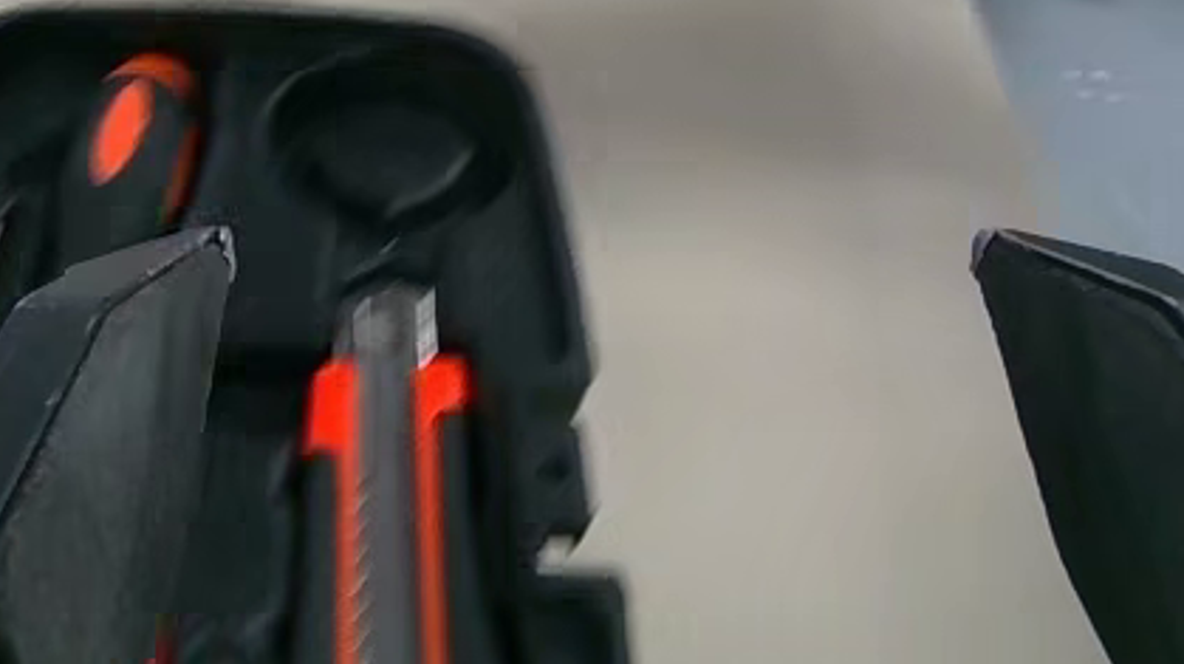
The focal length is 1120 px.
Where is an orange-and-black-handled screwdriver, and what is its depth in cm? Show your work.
Position in the image: (125, 190)
Edges: (73, 150), (192, 185)
Size in the image = √((192 − 73)² + (185 − 150)²) = 124 px
True size ≈ 2.5 cm
Distance = focal length × true size ÷ size in the image = 1120 × 2.5 ÷ 124 = 22.6 cm
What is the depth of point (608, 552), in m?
0.201
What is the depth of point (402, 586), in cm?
18.2
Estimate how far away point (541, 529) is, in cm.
18.9
